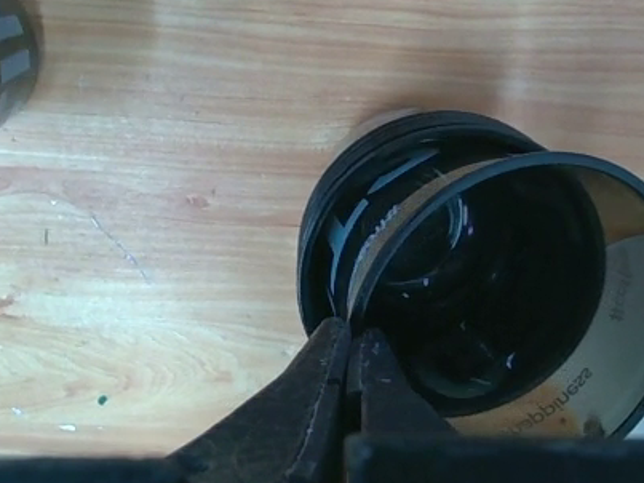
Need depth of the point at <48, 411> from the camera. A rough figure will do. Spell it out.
Thirty-five centimetres.

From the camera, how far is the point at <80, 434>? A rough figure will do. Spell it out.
Thirty-six centimetres.

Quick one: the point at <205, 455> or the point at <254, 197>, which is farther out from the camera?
The point at <254, 197>.

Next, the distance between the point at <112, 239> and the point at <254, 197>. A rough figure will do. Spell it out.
Seven centimetres.

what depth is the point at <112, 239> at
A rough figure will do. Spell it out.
Thirty-two centimetres.

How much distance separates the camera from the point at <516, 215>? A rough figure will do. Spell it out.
Nineteen centimetres.

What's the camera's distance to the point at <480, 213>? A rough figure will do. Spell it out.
Twenty centimetres.

